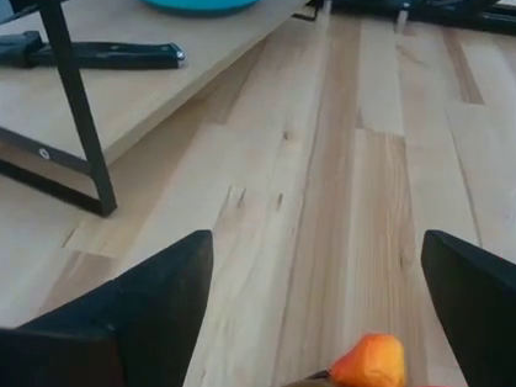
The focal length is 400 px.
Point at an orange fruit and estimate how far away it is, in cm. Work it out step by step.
Position in the image: (368, 371)
Edge pixels: (334, 364), (404, 364)
Size in the image = 404 - 334 = 70 px
Real size ≈ 3.3 cm
Distance from the camera = focal length * real size / size in the image = 400 * 3.3 / 70 = 18.9 cm
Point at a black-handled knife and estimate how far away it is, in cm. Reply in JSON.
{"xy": [21, 51], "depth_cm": 28.8}
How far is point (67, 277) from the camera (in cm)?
22.3
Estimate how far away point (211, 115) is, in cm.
35.2
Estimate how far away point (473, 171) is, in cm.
32.6
